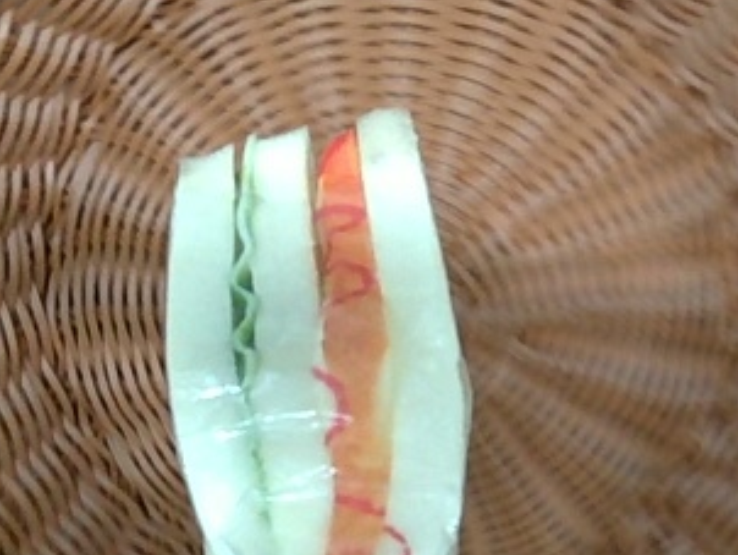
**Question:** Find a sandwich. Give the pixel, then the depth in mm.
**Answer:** [318, 394], 158 mm

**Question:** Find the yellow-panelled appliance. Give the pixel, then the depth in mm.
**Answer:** I can't answer that: there isn't a yellow-panelled appliance in the photo.

